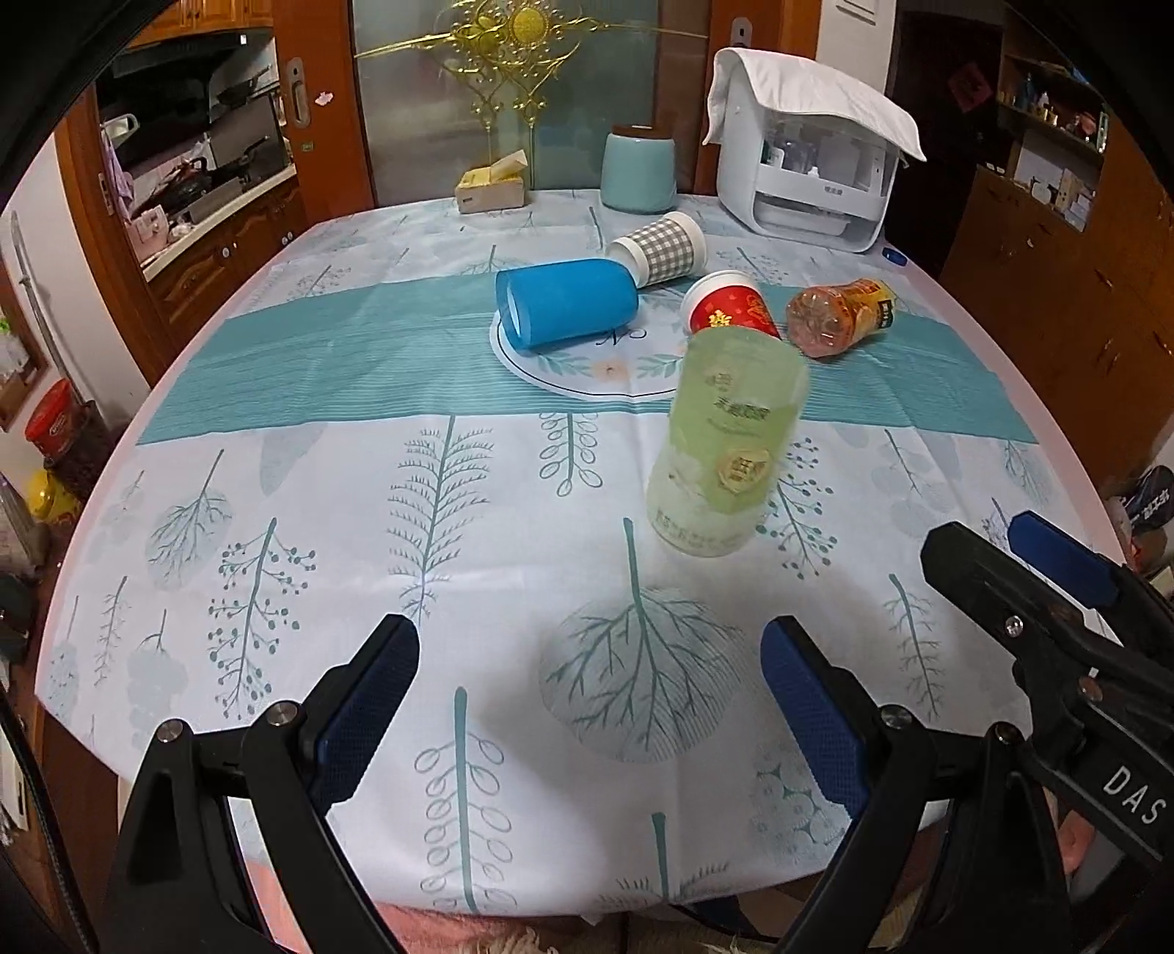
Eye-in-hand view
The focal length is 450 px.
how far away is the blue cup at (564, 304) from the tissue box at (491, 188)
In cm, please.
41.2 cm.
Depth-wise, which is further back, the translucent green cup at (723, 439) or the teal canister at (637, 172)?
The teal canister.
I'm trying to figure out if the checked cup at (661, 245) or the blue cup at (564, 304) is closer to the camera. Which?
The blue cup.
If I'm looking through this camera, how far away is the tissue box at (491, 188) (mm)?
543 mm.
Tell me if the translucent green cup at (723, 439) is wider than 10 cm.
No.
